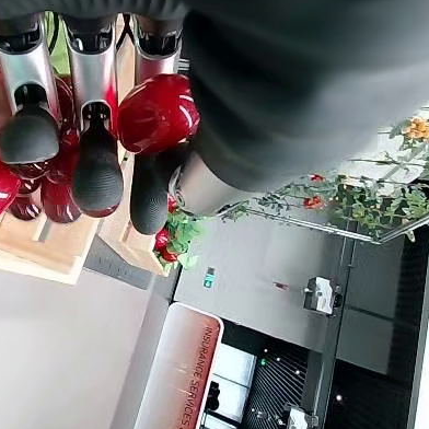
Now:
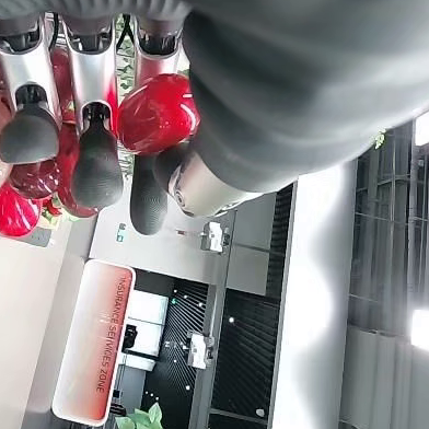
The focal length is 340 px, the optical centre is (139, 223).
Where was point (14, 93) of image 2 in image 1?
on the gripper
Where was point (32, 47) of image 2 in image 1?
on the gripper
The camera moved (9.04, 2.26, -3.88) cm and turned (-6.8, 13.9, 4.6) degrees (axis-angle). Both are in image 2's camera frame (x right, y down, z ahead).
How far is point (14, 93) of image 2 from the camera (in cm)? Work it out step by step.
Same point in image 1: it moves with the camera, so can't triangulate
Depth ~ 10.6 cm
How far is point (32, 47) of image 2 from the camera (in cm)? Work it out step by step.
Same point in image 1: it moves with the camera, so can't triangulate
Depth ~ 9.5 cm
